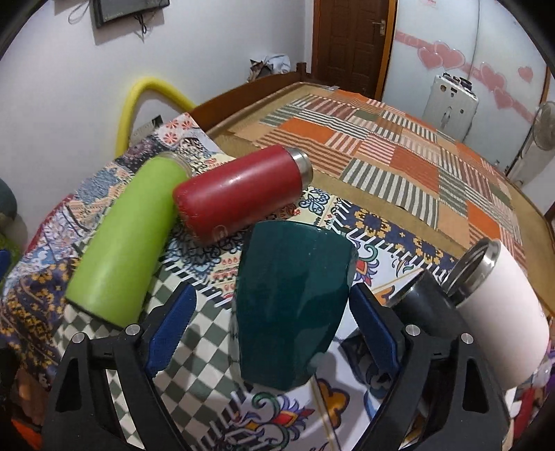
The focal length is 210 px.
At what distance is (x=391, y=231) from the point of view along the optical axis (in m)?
0.199

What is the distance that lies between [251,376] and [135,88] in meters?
1.243

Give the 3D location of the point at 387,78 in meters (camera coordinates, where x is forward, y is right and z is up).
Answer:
(1.289, 0.991, 1.291)

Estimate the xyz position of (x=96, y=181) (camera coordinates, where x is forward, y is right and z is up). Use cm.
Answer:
(36.0, -39.8, 11.0)

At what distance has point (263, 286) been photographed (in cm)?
10.0

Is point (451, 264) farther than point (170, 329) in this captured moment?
Yes

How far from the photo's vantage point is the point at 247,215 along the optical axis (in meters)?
0.176

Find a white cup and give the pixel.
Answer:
[507,305]

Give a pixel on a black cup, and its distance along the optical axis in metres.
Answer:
(430, 308), 0.089 metres

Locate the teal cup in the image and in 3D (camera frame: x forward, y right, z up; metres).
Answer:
[295, 305], at (0.093, 0.011, -0.034)

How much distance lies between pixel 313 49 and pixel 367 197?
2.487m

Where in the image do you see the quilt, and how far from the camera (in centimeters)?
[215, 350], 13.7 centimeters

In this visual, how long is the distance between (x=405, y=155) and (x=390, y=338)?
0.731m

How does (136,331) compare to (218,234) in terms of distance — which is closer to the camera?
(136,331)

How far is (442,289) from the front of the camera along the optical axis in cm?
9.8

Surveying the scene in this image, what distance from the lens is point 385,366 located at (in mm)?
60

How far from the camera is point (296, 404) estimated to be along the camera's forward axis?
0.111 meters

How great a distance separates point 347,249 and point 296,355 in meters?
0.060

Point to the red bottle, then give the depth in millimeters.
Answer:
[239,191], 166 millimeters

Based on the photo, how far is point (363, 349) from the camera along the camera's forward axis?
133 mm

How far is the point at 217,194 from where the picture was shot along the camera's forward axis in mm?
161

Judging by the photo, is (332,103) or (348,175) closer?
(348,175)
